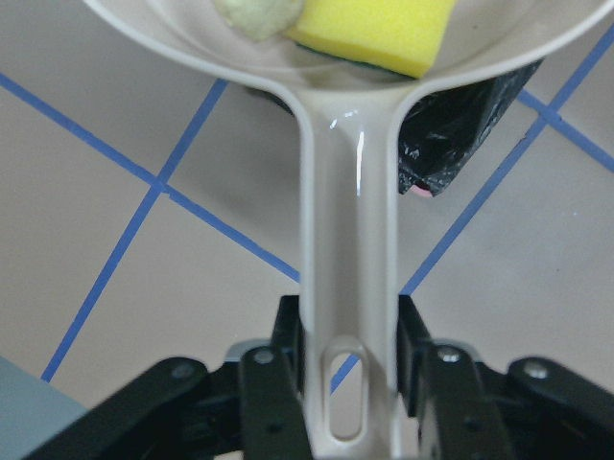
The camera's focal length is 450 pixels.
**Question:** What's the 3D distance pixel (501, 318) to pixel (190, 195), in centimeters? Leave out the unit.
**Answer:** 30.2

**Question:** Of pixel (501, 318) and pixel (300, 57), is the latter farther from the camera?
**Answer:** No

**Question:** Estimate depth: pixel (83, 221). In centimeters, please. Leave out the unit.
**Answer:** 40.6

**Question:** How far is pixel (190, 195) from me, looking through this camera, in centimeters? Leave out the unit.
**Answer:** 39.7

